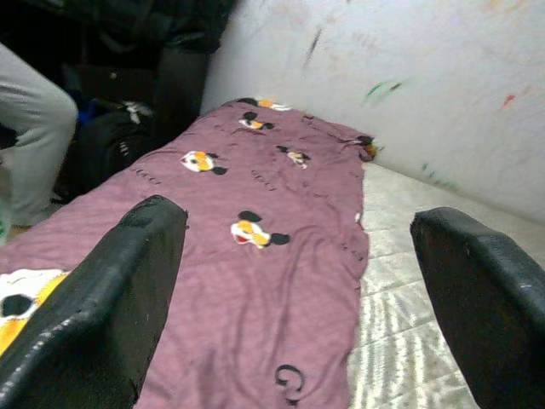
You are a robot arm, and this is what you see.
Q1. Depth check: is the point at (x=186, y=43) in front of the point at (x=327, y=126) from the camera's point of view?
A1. yes

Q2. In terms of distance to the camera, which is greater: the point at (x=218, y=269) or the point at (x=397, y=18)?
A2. the point at (x=397, y=18)

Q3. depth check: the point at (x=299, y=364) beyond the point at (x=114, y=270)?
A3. yes

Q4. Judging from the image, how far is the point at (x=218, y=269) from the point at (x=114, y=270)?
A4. 0.587m

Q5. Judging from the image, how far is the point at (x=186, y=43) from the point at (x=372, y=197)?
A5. 0.748m

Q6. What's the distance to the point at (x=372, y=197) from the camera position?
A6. 1.109m

